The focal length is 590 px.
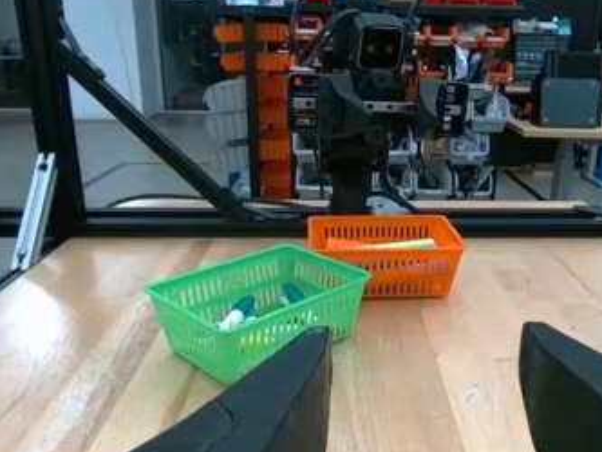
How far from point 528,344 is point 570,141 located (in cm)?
249.2

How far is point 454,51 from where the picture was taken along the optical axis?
7.197ft

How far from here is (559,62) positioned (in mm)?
2252

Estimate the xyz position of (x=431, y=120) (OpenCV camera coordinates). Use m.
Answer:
(0.116, -0.093, 0.514)

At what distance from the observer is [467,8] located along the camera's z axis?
7.228 ft

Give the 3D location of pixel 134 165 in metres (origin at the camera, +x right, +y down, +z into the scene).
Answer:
(-1.055, -0.385, 3.920)

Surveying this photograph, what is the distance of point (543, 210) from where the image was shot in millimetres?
790

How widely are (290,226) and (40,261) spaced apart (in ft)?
0.939

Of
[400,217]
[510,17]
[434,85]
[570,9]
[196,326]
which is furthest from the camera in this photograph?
[570,9]

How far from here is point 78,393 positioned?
431mm

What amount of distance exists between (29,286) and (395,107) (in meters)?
0.409

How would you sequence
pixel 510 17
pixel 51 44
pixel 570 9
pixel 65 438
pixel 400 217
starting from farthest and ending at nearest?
pixel 570 9
pixel 510 17
pixel 51 44
pixel 400 217
pixel 65 438

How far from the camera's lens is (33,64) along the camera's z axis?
696 mm

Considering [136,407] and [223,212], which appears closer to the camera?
[136,407]

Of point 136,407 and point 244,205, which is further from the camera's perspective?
point 244,205

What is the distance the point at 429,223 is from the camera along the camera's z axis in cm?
63.6

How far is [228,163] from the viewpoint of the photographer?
9.404 feet

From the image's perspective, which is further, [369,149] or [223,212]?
[223,212]

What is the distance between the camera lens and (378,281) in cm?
55.5

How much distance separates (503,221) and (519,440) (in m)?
0.440

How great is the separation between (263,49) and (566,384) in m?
2.646

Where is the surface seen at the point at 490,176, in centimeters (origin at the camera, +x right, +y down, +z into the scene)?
(78.7, -20.5, 236.6)

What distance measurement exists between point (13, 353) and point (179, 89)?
5.099 m
